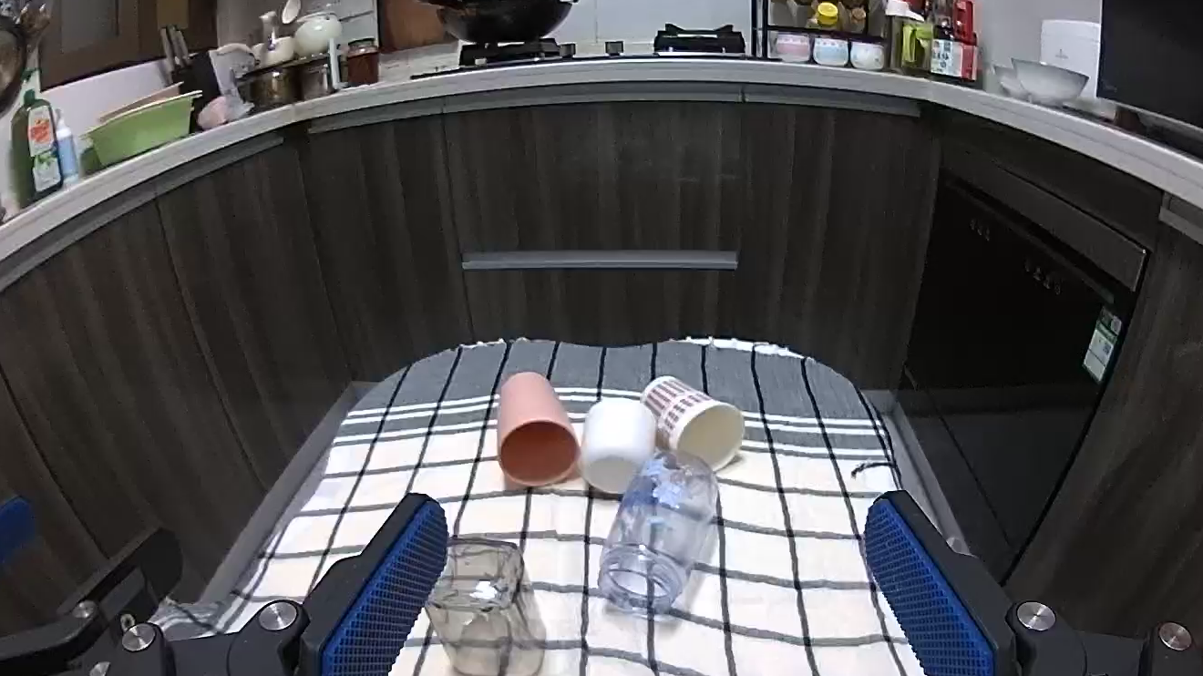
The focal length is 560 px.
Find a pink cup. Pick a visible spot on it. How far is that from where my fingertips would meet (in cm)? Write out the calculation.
Where the fingertips would meet: at (660, 499), depth ≈ 12.9 cm
Pink cup: at (538, 447), depth ≈ 52.3 cm
Forward = object depth - fingertip depth = 52.3 - 12.9 = 39.4 cm
Right of the fingertips ≈ -11.4 cm
Down from the fingertips ≈ 6.2 cm
Distance = √(forward² + right² + down²) = √(39.4² + (-11.4)² + 6.2²) = 41.5 cm
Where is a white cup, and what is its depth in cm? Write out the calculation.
Location: (619, 435)
Edge pixels: (613, 495), (624, 399)
Span in the image = √((624 - 613)² + (495 - 399)²) = 97 px
Actual span ≈ 8.7 cm
Distance = focal length · actual span / span in the image = 560 · 8.7 / 97 = 50.2 cm
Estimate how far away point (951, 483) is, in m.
0.962
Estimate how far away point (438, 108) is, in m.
1.016
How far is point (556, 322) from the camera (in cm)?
125.0
